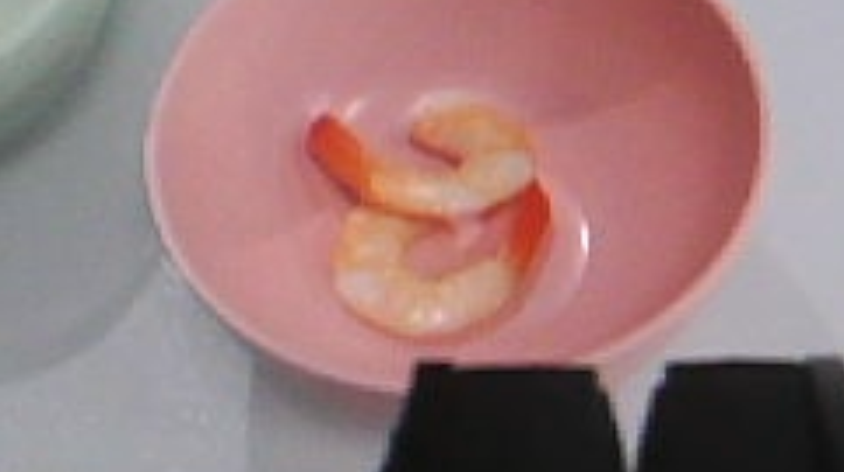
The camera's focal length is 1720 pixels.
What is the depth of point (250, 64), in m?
0.40
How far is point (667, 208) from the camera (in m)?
0.40
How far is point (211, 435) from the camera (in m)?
0.39
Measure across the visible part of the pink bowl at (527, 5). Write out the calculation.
Real size ≈ 13.3 cm
Edge pixels: (147, 178), (762, 104)
Size in the image = sqrt((762 - 147)^2 + (178 - 104)^2) = 619 px
